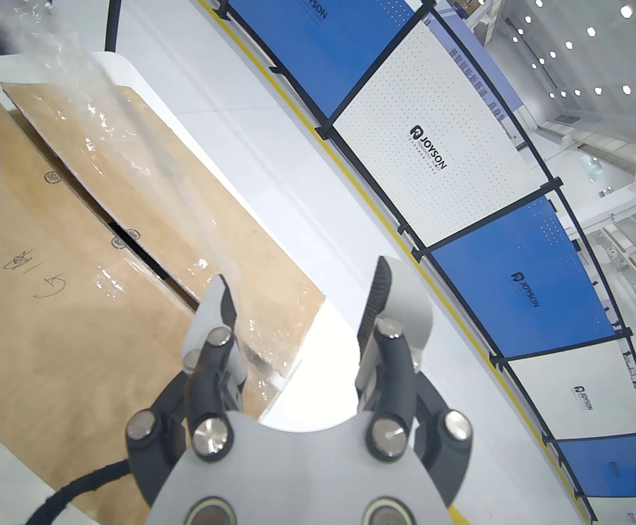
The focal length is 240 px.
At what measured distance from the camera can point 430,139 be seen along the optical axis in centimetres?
179.0

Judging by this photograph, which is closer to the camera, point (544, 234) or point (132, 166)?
point (132, 166)

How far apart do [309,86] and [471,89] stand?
1.235m

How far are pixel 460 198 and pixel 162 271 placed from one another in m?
2.209

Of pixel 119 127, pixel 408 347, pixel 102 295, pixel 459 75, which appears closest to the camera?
pixel 408 347

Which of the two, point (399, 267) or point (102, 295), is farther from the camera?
point (102, 295)

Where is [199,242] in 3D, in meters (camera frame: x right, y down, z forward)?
(-0.099, -0.019, 0.214)

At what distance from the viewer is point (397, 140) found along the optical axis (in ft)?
6.200

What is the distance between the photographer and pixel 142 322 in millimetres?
169

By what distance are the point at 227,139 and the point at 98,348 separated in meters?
1.538

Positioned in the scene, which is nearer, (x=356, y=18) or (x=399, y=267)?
(x=399, y=267)

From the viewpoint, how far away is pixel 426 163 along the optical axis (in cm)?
187.6

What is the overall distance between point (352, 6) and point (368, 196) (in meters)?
1.394

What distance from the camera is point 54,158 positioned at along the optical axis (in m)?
0.176

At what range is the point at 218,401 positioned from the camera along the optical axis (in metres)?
0.065

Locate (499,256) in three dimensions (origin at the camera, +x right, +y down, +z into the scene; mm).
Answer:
(1557, -63, 1896)

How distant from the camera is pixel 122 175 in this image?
198mm

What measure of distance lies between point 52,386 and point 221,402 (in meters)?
0.143

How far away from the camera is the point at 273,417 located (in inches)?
13.42

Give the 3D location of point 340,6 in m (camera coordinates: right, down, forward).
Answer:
(0.226, -1.874, 1.576)

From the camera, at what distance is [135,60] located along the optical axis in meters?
1.252

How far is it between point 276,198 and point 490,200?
163.5cm

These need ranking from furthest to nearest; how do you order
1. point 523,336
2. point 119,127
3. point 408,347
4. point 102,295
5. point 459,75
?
point 523,336
point 459,75
point 119,127
point 102,295
point 408,347
